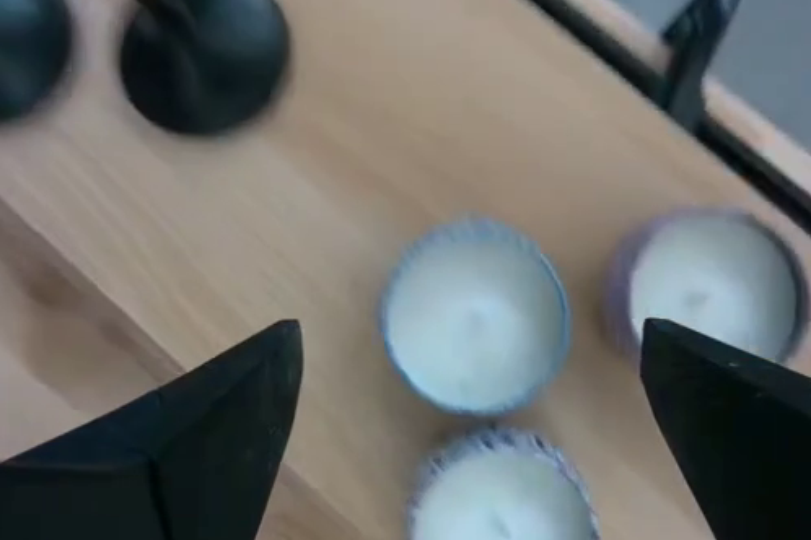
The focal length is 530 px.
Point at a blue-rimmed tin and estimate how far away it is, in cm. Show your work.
Location: (486, 230)
Edge pixels: (415, 241), (535, 395)
Apparent span = sqrt((535 - 415)^2 + (395 - 241)^2) = 195 px
Physical span: about 6.1 cm
Depth = focal length * physical span / apparent span = 530 * 6.1 / 195 = 16.6 cm
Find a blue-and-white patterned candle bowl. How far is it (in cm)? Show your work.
Location: (474, 317)
Edge pixels: (407, 249), (543, 385)
Apparent span = sqrt((543 - 407)^2 + (385 - 249)^2) = 192 px
Physical span: about 6.0 cm
Depth = focal length * physical span / apparent span = 530 * 6.0 / 192 = 16.6 cm
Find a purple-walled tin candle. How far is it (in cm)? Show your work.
Location: (705, 274)
Edge pixels: (606, 283), (807, 286)
Apparent span = sqrt((807 - 606)^2 + (286 - 283)^2) = 201 px
Physical span: about 6.3 cm
Depth = focal length * physical span / apparent span = 530 * 6.3 / 201 = 16.6 cm
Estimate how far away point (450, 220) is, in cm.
20.3
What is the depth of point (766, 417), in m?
0.072
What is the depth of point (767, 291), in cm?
17.2
